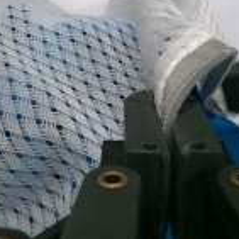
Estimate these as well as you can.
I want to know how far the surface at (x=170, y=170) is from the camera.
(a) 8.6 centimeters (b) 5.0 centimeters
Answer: a
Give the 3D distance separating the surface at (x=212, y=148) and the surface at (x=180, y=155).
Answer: 0.7 centimeters
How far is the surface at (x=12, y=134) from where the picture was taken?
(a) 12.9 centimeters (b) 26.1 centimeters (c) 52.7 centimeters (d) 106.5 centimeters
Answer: a
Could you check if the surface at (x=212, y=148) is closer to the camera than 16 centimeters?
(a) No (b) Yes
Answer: b
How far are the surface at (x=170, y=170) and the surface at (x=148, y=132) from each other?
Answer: 1.0 centimeters
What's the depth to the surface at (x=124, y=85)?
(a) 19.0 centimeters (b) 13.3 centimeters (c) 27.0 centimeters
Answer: b
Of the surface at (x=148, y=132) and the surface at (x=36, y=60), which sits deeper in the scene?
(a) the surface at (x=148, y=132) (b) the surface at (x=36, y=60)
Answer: b
